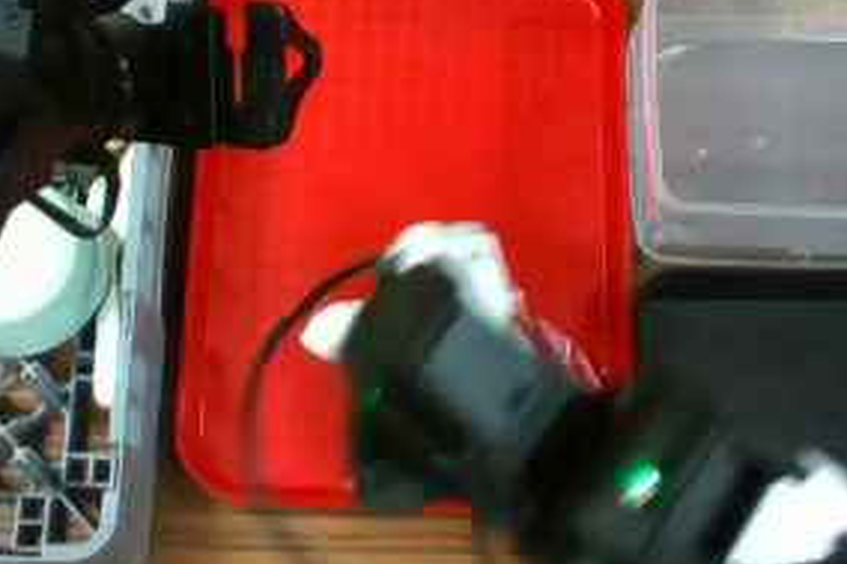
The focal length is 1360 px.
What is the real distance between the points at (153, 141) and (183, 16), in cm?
6.1
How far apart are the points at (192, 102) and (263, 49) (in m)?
0.041
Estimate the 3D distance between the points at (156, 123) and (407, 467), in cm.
19.6
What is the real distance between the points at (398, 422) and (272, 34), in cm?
19.4
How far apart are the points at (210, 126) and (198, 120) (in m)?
0.007
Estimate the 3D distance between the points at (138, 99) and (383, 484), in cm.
20.9
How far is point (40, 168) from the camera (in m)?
0.514
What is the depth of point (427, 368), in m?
0.501
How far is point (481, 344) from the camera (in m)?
0.511
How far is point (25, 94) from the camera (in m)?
0.495
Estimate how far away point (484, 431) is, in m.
0.511
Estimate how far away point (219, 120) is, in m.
0.614
